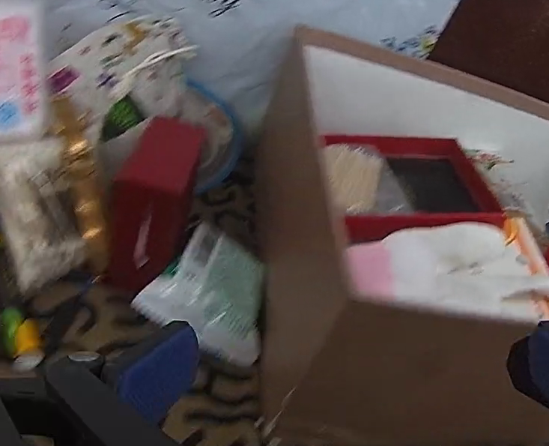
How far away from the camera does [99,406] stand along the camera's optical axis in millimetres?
82

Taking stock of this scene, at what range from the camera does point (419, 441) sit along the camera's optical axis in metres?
0.272

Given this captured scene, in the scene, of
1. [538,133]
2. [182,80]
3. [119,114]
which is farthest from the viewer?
[538,133]

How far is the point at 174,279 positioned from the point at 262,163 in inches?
5.65

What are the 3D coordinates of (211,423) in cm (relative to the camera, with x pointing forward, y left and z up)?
(25.7, 3.2, -9.6)

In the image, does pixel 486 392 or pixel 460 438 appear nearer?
pixel 486 392

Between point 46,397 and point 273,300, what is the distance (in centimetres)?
20.6

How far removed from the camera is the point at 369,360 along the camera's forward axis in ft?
0.712

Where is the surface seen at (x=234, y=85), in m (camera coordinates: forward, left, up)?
(0.422, 0.032, 0.105)

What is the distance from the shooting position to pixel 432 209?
0.345 m

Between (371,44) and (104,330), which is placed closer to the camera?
(104,330)

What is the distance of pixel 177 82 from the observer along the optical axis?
1.188ft

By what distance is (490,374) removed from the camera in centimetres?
22.9

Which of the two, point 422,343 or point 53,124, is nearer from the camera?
point 422,343

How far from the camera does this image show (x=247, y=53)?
40.6 cm

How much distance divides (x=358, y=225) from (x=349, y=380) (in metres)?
0.102

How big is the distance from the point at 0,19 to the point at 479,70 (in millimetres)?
361

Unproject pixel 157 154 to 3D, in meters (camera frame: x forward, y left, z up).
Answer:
(0.283, 0.061, 0.035)

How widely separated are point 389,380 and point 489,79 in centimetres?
30.4

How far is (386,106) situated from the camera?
42.5 centimetres

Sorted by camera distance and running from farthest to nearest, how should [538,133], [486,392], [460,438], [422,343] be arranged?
[538,133]
[460,438]
[486,392]
[422,343]

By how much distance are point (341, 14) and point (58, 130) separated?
0.221m

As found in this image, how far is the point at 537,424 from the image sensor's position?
0.274m
